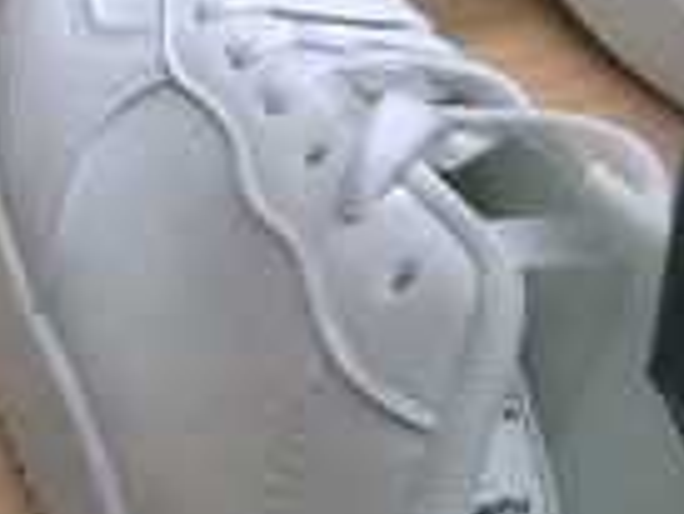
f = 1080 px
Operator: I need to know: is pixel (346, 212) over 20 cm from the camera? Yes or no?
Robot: no
